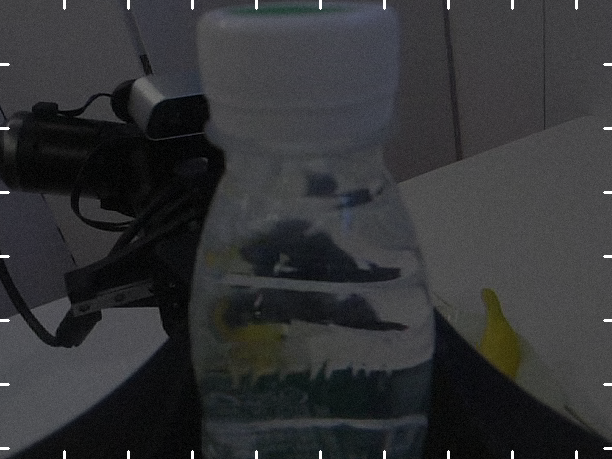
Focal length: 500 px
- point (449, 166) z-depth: 1000 mm
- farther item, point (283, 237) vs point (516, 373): point (516, 373)
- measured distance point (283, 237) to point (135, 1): 1227 mm
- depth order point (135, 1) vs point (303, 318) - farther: point (135, 1)
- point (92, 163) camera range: 336 mm
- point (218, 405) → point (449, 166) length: 967 mm
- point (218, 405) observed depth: 96 mm
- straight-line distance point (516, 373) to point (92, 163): 406 mm
